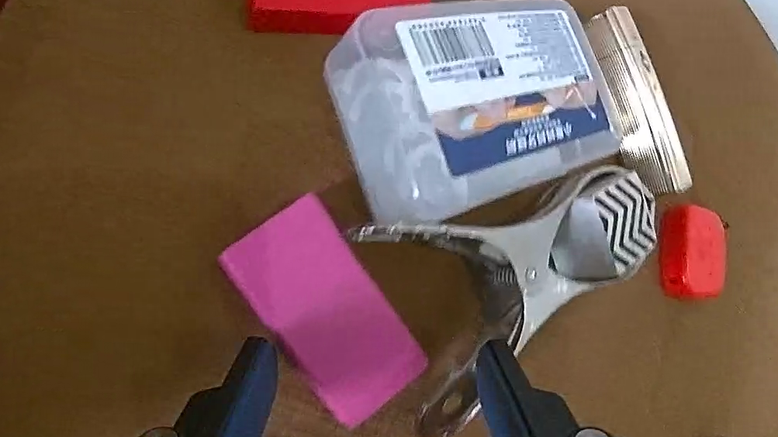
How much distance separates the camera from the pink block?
11.7 centimeters
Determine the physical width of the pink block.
2.8 centimeters
